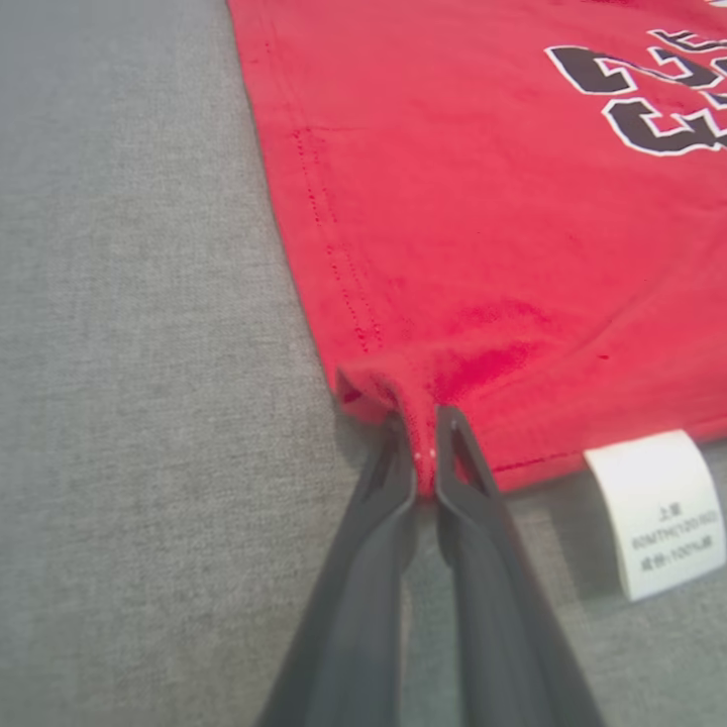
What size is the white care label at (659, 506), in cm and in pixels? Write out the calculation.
Real span ≈ 3.0 cm
Edges: (640, 439), (681, 583)
Span in the image = √((681 − 640)² + (583 − 439)²) = 150 px
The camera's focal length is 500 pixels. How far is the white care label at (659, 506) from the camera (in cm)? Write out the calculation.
Depth = focal length × real span / span in the image = 500 × 3.0 / 150 = 10.0 cm
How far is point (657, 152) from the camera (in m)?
0.198
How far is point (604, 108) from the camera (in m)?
0.212
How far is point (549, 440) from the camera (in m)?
0.121
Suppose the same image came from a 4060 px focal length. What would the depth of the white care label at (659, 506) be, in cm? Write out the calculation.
Depth = focal length × real span / span in the image = 4060 × 3.0 / 150 = 81.2 cm
